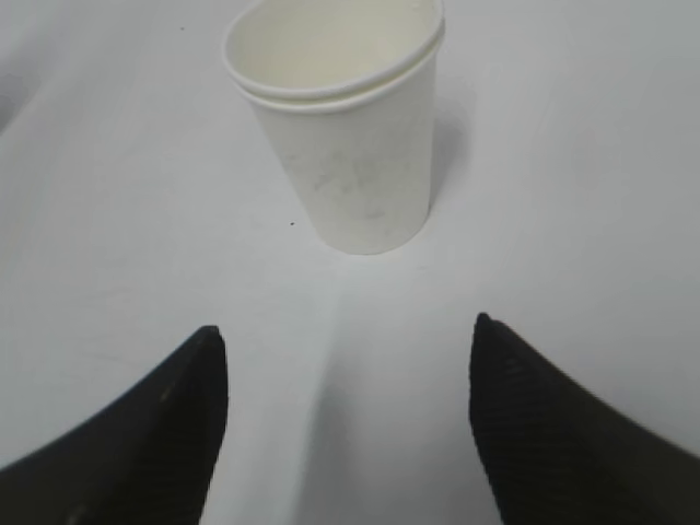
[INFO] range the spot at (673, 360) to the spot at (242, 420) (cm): 14.4
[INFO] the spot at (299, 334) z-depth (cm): 20.6
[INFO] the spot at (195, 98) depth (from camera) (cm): 32.7
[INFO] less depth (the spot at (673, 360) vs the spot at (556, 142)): spot at (673, 360)
